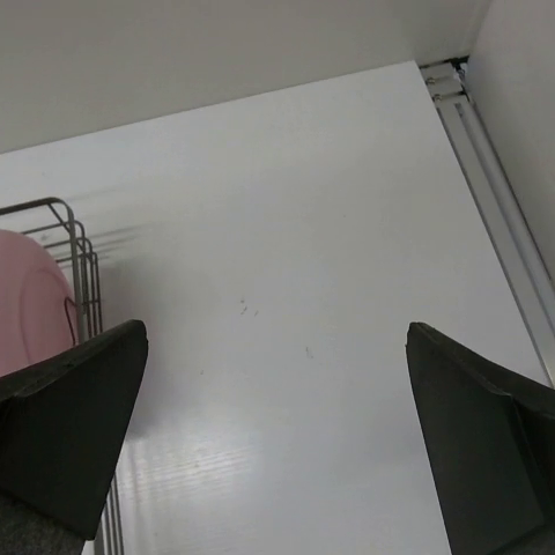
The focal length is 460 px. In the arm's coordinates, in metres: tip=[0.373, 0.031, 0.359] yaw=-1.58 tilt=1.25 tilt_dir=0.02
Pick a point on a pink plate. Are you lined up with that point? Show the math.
Pink plate: at (10, 320)
Going straight down, the gripper lands at: (322, 416)
Error right in the picture ≈ -0.226 m
Error up in the picture ≈ 0.055 m
Picture right, in the arm's axes = (cos(yaw), sin(yaw)) = (cos(-1.58), sin(-1.58)) = (-0.009, -1.000)
Picture up, in the arm's axes = (-sin(yaw), cos(yaw)) = (1.000, -0.009)
Move = error right · picture right + error up · picture up = -0.226 · (-0.009, -1.000) + 0.055 · (1.000, -0.009) = (0.057, 0.226) m
New position = tip + move = (0.373, 0.031) + (0.057, 0.226) = (0.430, 0.257) m
Distance to move = √(0.057² + 0.226²) = 0.233 m
Lined up (within 0.02 m)? 0.233 ≥ 0.02, so no
